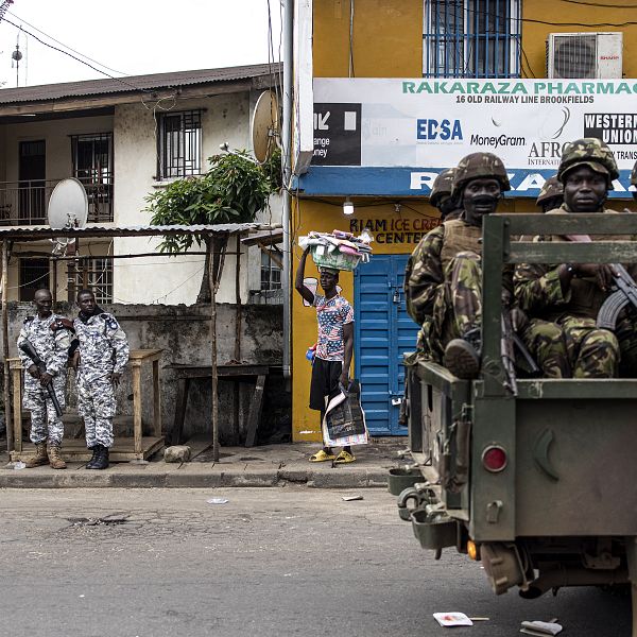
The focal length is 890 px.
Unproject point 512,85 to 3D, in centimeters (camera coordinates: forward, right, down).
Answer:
(1015, 222, -266)

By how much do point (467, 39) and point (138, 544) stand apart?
7.47 metres

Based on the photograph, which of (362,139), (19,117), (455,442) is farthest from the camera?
(19,117)

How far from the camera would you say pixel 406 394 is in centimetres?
520

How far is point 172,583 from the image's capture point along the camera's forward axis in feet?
17.3

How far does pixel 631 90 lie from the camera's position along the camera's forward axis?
403 inches

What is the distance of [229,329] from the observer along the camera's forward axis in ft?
36.6

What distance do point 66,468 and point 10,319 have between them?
9.94 ft

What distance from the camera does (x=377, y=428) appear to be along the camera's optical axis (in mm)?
10633

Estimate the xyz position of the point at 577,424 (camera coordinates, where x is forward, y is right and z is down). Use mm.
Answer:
(3258, 949, 388)

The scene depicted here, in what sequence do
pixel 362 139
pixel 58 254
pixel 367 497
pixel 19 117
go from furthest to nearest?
1. pixel 19 117
2. pixel 58 254
3. pixel 362 139
4. pixel 367 497

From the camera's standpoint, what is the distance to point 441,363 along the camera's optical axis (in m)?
4.27

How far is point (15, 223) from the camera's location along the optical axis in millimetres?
22391

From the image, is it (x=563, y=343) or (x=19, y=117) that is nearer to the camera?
(x=563, y=343)

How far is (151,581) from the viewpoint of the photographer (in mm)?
5320

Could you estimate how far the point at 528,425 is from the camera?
3266 mm

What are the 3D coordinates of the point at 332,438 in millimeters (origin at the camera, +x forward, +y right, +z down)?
(8977, 145, 1219)

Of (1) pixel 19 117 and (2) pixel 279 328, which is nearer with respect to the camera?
(2) pixel 279 328

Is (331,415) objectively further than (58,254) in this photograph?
No

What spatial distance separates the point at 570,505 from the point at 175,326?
8.25 m

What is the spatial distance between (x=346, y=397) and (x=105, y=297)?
13.5 m

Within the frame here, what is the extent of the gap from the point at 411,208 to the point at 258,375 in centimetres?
267

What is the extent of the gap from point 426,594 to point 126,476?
178 inches
